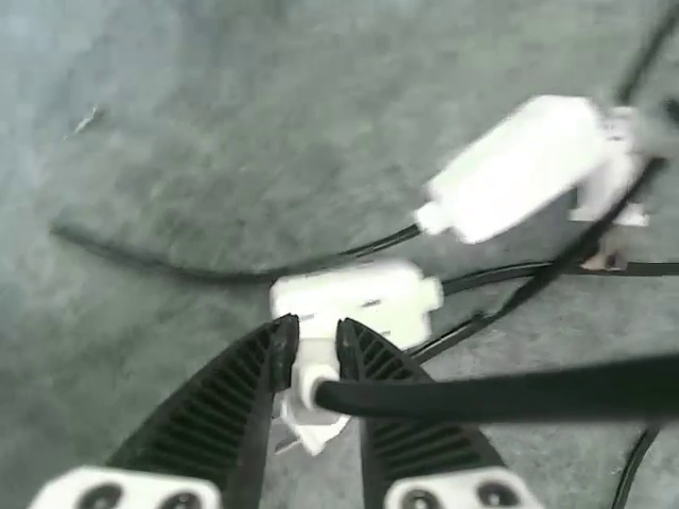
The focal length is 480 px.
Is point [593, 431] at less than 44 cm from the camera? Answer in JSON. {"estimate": true}
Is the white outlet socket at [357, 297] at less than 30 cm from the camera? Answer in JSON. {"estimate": true}
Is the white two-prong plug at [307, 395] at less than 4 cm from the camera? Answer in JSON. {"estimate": false}
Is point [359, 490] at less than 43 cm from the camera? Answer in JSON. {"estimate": true}
